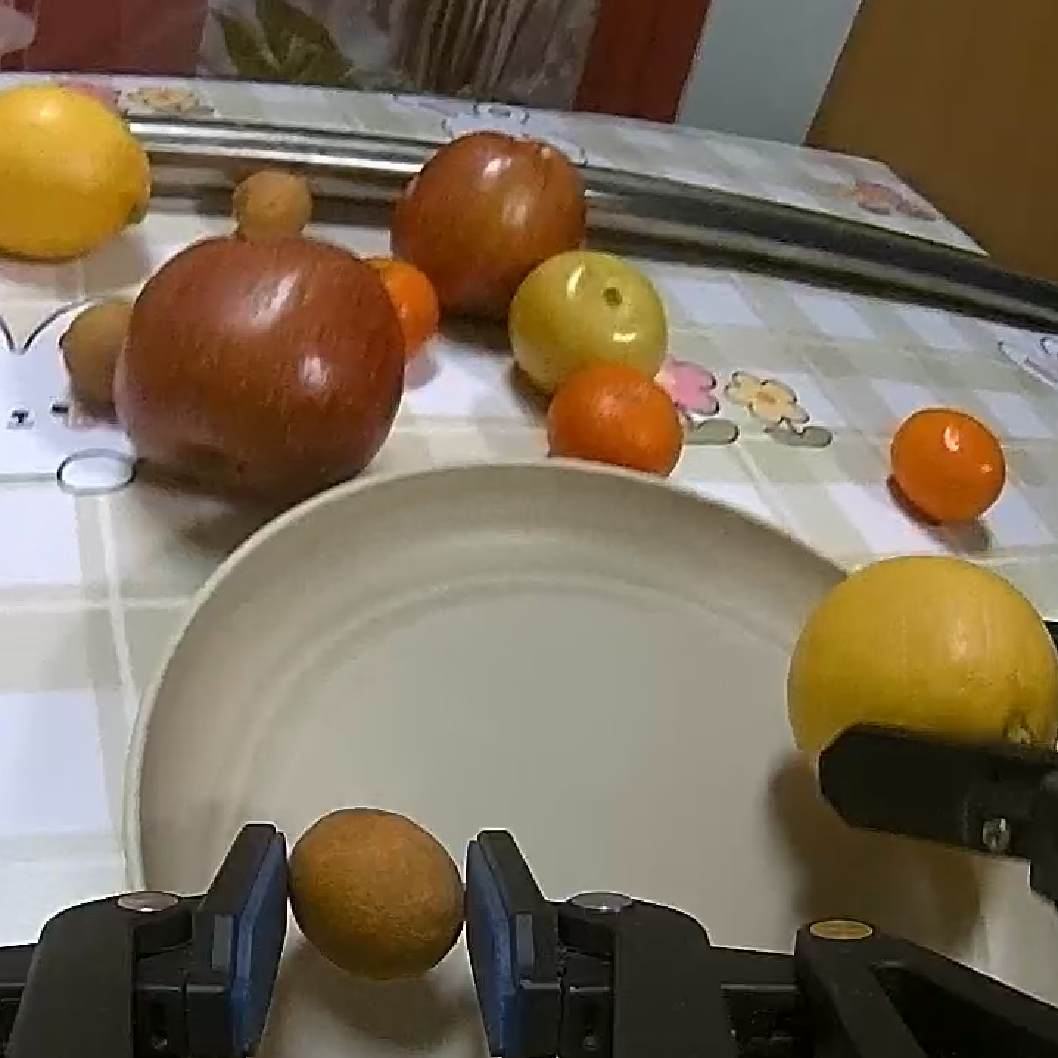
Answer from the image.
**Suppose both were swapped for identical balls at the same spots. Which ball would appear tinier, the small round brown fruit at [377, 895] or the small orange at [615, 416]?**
the small orange

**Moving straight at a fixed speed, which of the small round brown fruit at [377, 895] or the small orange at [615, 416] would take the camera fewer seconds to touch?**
the small round brown fruit

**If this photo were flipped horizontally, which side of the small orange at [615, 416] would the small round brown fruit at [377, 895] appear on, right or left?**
right

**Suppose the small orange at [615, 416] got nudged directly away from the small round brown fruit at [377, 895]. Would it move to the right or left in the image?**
right

